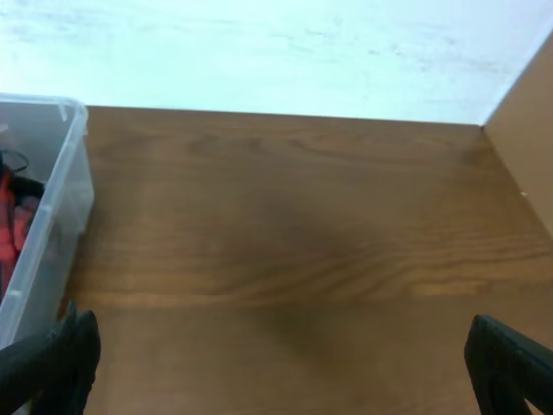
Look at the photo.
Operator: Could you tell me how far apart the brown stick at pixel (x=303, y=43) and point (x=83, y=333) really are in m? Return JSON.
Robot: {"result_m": null}
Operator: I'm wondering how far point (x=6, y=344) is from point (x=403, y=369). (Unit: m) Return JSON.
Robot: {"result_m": 0.376}
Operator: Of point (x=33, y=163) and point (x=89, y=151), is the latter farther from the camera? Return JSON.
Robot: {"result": true}
